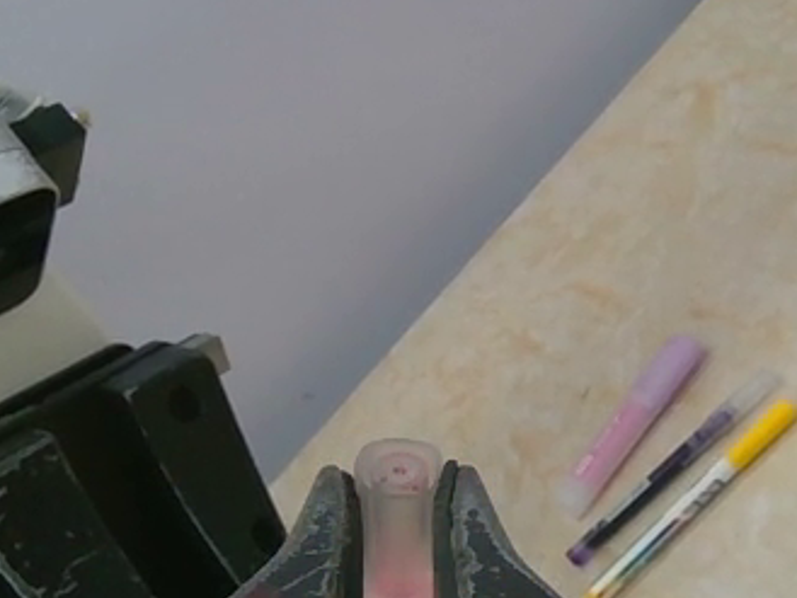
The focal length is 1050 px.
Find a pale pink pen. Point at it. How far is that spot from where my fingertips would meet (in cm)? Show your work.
Where the fingertips would meet: at (411, 488), depth ≈ 14.9 cm
Pale pink pen: at (655, 386), depth ≈ 57.3 cm
Forward = object depth - fingertip depth = 57.3 - 14.9 = 42.4 cm
Right of the fingertips ≈ 12.2 cm
Down from the fingertips ≈ 0.3 cm
Distance = √(forward² + right² + down²) = √(42.4² + 12.2² + 0.3²) = 44.1 cm
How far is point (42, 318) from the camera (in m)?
0.211
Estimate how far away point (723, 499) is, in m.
0.514
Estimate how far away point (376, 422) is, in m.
0.753
